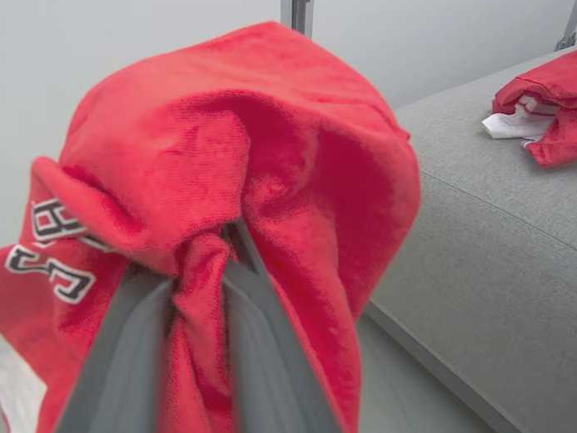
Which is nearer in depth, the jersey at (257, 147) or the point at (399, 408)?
The jersey at (257, 147) sits closer.
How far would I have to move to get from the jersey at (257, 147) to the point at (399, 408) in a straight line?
About 66.4 centimetres apart.
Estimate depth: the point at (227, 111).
I'd estimate 9.3 centimetres.
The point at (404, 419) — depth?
I'd say 65.6 centimetres.
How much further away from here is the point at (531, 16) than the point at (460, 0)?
Just about 24.1 centimetres.
